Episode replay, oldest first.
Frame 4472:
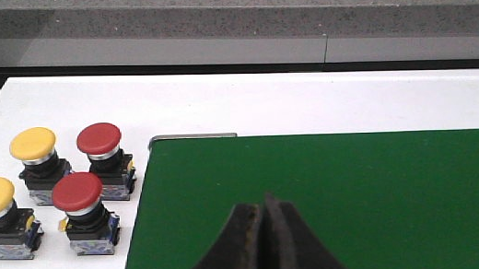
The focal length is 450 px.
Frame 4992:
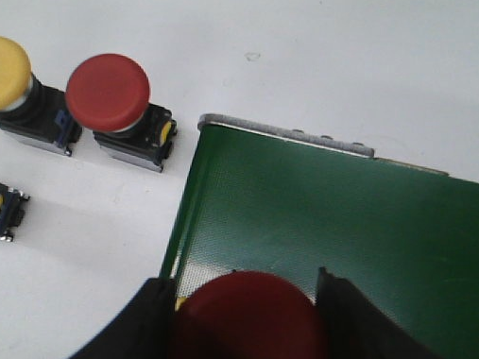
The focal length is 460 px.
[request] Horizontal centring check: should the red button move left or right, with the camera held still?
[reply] Right
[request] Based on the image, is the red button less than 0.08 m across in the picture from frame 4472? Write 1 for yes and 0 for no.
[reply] 1
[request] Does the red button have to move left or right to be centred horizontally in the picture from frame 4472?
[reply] Right
